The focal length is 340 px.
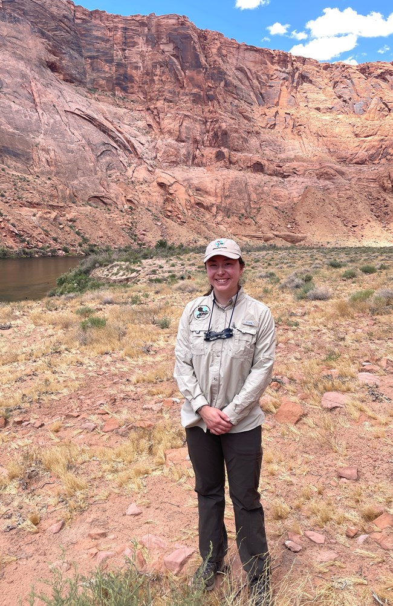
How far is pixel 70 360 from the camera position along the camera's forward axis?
6.99m

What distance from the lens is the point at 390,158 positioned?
197ft

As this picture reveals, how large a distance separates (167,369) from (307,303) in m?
5.36

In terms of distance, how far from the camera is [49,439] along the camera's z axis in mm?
4266

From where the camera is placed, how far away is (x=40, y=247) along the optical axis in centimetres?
4006

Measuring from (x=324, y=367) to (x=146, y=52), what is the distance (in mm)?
76469

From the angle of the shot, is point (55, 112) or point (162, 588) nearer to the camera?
point (162, 588)

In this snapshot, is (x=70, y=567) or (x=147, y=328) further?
(x=147, y=328)

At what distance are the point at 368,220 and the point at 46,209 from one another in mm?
49089

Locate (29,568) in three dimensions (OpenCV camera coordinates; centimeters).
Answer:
(-123, 195, 249)

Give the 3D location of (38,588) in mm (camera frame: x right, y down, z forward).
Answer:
(-1076, 1944, 2305)

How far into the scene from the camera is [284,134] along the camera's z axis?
63656 mm

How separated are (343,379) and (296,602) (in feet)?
11.2

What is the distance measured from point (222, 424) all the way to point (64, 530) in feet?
6.42

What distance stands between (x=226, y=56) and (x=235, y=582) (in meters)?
84.6

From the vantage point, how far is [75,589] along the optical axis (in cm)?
172

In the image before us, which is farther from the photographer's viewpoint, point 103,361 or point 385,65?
point 385,65

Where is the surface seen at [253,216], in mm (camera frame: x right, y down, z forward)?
(9364, -14121, 55500)

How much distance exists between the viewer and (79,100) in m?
54.7

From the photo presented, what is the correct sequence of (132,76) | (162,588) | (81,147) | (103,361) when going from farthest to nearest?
(132,76) → (81,147) → (103,361) → (162,588)

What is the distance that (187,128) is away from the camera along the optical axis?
190ft

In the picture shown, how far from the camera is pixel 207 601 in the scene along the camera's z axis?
208 centimetres

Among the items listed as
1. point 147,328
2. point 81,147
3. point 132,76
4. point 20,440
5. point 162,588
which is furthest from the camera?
point 132,76
